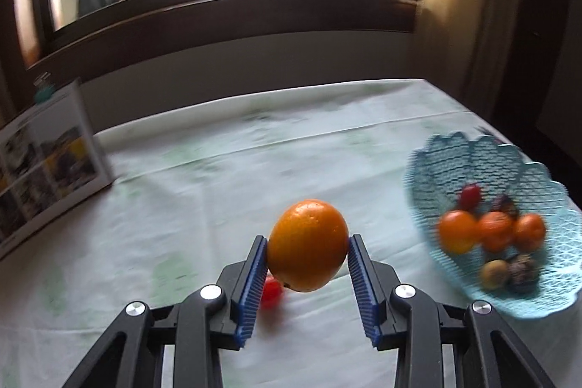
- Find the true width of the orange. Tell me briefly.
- Roughly 3.5 centimeters.
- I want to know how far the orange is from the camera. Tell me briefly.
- 10.7 centimeters or so.
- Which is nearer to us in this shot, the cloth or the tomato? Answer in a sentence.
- That would be the tomato.
